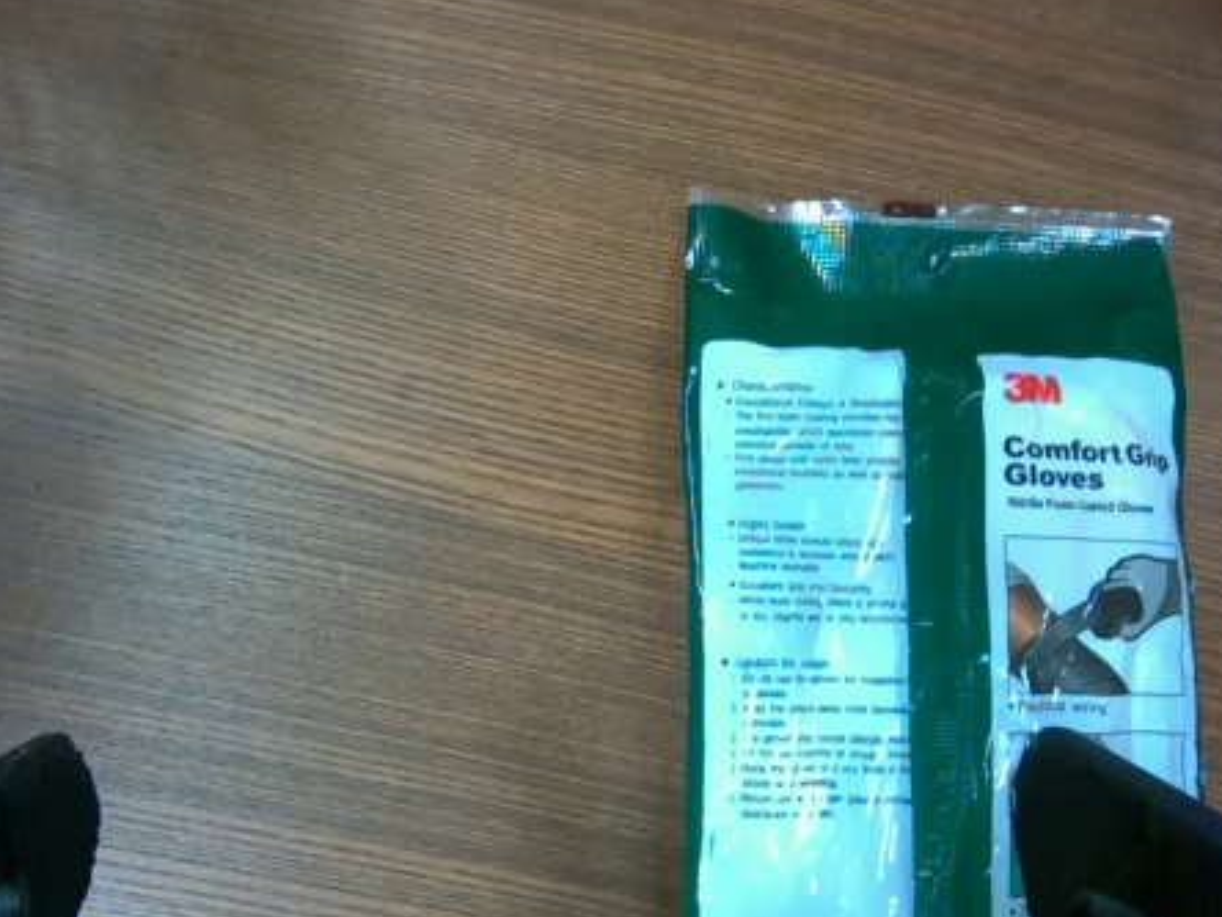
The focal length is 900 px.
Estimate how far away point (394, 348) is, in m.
0.237
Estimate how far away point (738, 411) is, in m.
0.232
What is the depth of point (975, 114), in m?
0.253
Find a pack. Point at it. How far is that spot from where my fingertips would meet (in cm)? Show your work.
Where the fingertips would meet: at (551, 783), depth ~ 9.5 cm
Pack: at (934, 397), depth ~ 23.2 cm
Ahead = object depth - fingertip depth = 23.2 - 9.5 = 13.7 cm
Right of the fingertips ~ 9.8 cm
Down from the fingertips ~ -5.2 cm
Total distance = sqrt(ahead**2 + right**2 + down**2) = sqrt(13.7**2 + 9.8**2 + (-5.2)**2) = 17.6 cm
